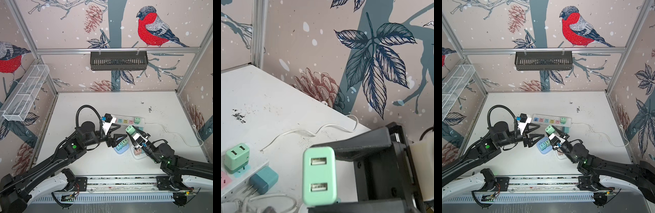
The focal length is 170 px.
In this picture, how far from the camera is the spot at (304,140)? -> approximately 21.3in
Straight-line distance, the spot at (312,207) to the teal plug seen at (263,179)? -> approximately 11.3in
Who's closer to the camera, the teal plug seen at (263,179) or the spot at (294,134)? -> the teal plug seen at (263,179)
How far from the camera would you say the spot at (374,193) is? -> approximately 7.1in
